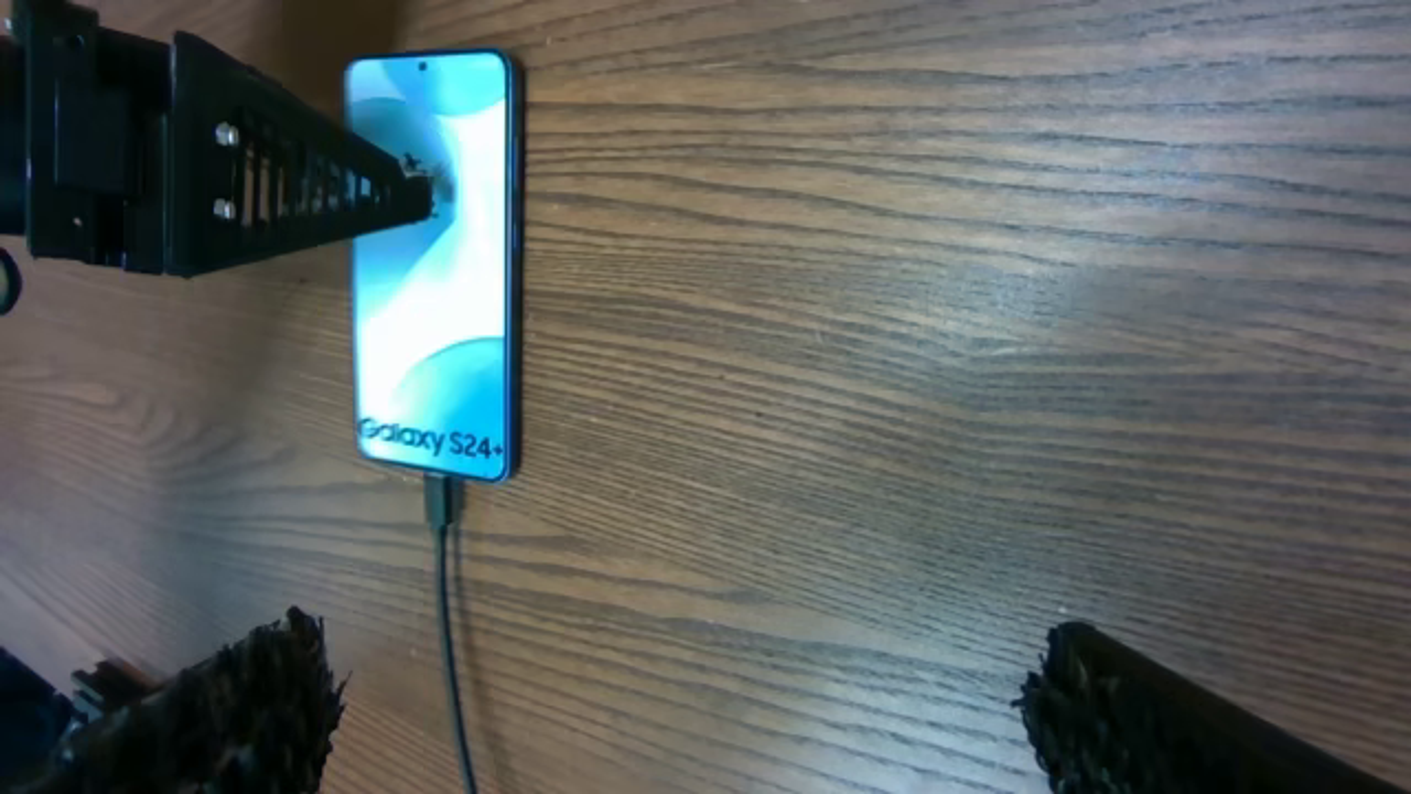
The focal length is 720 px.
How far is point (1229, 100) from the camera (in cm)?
15.8
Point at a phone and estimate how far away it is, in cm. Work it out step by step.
Location: (433, 100)
Opposite edges: (434, 54), (434, 470)
Span in the image = 470 - 54 = 416 px
True span ≈ 15.7 cm
Distance from the camera = focal length * true span / span in the image = 720 * 15.7 / 416 = 27.2 cm
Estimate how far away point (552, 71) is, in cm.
24.7
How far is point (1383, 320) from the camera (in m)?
0.150
